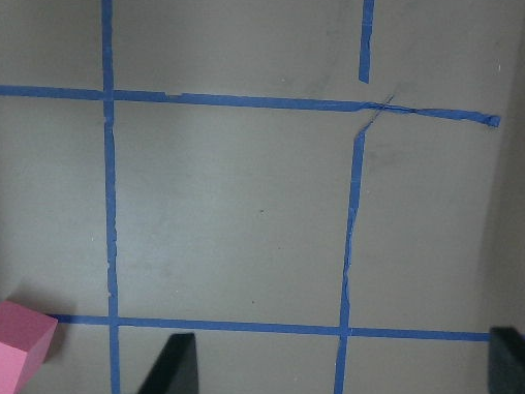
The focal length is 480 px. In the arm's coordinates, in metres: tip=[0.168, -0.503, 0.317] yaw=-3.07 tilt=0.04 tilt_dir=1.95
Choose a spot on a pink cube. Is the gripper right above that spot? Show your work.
Pink cube: at (10, 337)
Going straight down, the gripper lands at: (314, 182)
Offset right in the image ≈ -0.291 m
Offset up in the image ≈ -0.136 m
Image right, in the arm's axes = (cos(yaw), sin(yaw)) = (cos(-3.07), sin(-3.07)) = (-0.997, -0.072)
Image up, in the arm's axes = (-sin(yaw), cos(yaw)) = (0.072, -0.997)
Move = offset right × image right + offset up × image up = -0.291 × (-0.997, -0.072) + (-0.136) × (0.072, -0.997) = (0.280, 0.157) m
New position = tip + move = (0.168, -0.503) + (0.280, 0.157) = (0.448, -0.346) m
Length of the move = √(0.280² + 0.157²) = 0.321 m
Lined up (within 0.02 m)? 0.321 ≥ 0.02, so no
